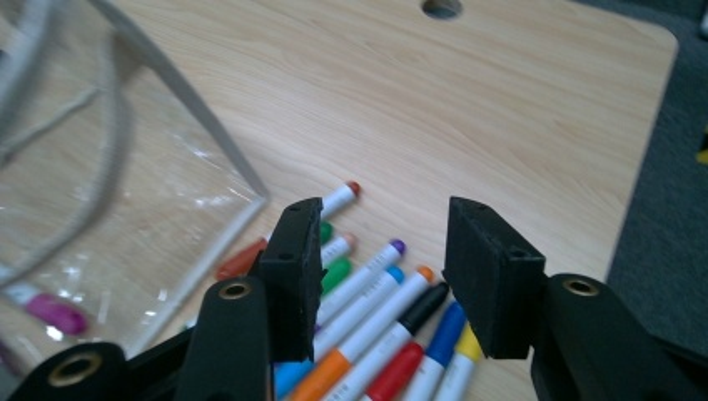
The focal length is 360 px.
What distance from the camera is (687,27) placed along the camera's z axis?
1330 mm

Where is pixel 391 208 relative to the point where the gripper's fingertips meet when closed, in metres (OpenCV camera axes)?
(0.024, -0.003, 0.197)

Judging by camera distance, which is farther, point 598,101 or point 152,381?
point 598,101

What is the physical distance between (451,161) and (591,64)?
203 mm

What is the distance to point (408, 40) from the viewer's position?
0.406m

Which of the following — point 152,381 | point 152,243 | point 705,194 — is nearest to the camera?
point 152,381

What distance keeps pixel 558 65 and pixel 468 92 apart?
107mm

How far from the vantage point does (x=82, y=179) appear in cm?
33.1

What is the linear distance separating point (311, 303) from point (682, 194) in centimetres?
133.6

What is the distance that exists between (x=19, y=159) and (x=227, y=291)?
1.330ft

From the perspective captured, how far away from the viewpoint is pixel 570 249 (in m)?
0.287

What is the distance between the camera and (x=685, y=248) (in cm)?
95.1

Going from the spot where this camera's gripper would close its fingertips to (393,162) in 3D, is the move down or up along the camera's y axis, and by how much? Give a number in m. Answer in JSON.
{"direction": "up", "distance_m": 0.043}

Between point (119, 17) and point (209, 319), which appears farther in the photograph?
point (119, 17)

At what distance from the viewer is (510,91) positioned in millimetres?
367

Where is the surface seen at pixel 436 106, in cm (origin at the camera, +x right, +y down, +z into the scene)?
(8.4, -9.5, 36.1)

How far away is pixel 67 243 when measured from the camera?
0.302 metres

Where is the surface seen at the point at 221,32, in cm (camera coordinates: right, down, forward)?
(-15.4, -19.7, 42.1)

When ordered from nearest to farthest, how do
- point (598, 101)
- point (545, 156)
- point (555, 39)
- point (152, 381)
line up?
point (152, 381), point (545, 156), point (598, 101), point (555, 39)

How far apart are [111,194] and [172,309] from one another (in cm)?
13.1

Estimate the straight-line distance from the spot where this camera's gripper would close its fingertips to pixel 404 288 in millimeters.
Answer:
165

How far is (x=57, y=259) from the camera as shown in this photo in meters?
0.295

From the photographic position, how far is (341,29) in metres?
0.418

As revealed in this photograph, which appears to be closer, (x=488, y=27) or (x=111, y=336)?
(x=111, y=336)

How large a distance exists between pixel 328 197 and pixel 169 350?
0.240m

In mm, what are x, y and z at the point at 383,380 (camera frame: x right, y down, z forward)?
(20, 117, 237)

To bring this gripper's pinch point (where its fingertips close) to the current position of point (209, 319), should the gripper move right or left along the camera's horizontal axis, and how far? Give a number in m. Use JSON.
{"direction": "left", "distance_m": 0.033}
